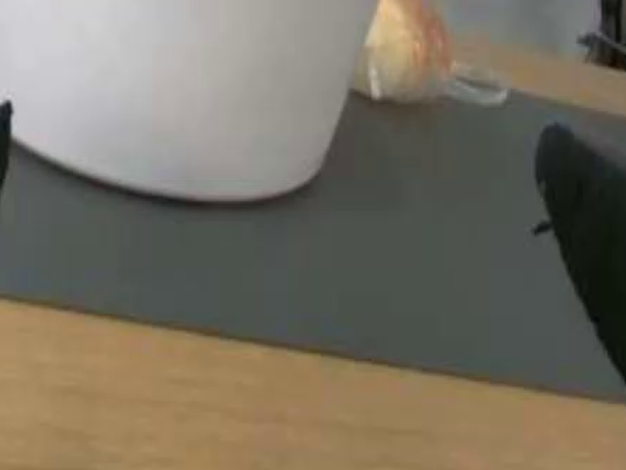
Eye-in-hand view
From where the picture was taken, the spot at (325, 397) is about 23.2 cm away.
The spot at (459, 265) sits 32.9 cm from the camera.
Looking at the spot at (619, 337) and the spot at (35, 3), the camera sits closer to the spot at (619, 337).
